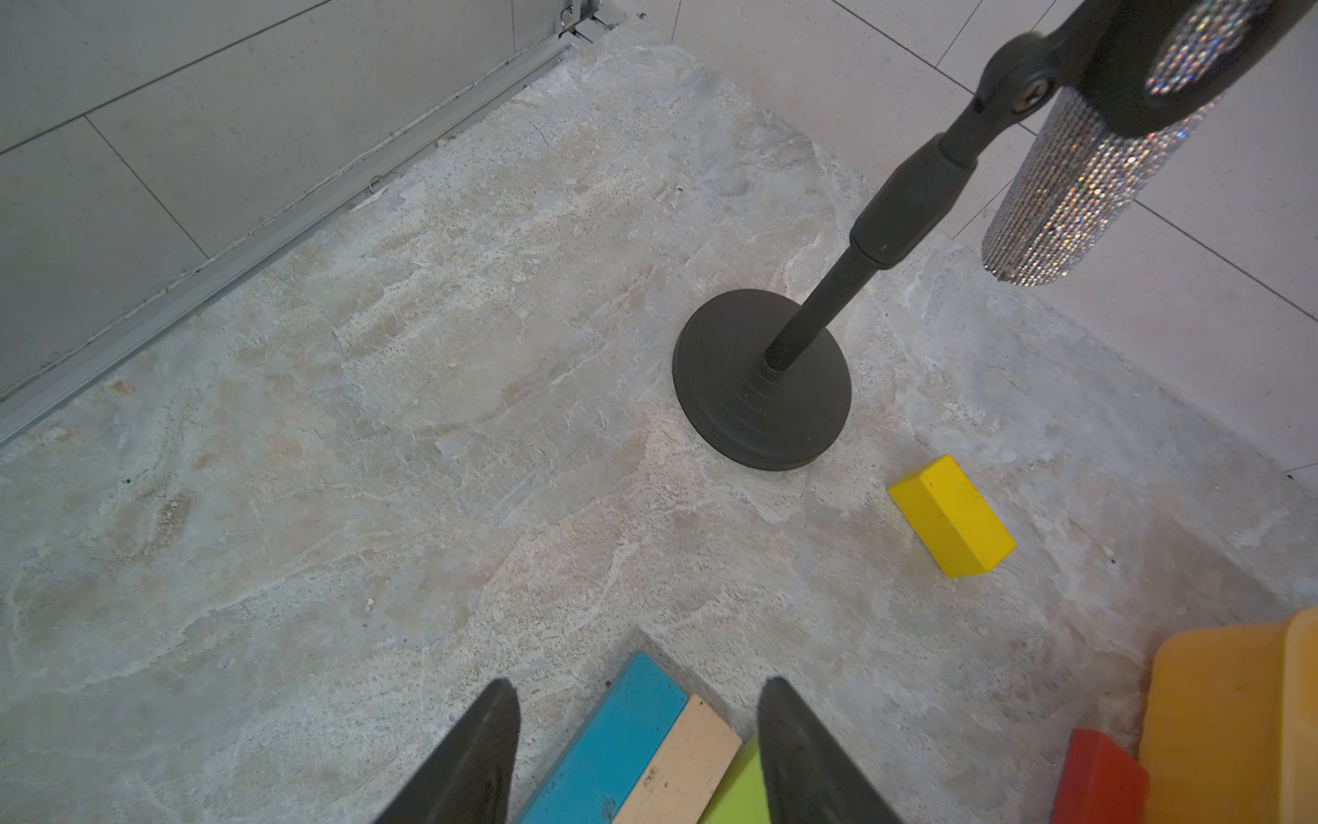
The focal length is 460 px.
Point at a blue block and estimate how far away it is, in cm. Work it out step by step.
Location: (587, 785)
Endpoints: (577, 735), (639, 777)
Size in the image = √((639 − 577)² + (777 − 735)²) = 75 px
Actual size ≈ 3.0 cm
Depth = focal length × actual size ÷ size in the image = 460 × 3.0 ÷ 75 = 18.4 cm
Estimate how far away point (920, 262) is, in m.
0.353
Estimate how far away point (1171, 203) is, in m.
0.305
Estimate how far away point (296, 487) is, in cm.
21.5
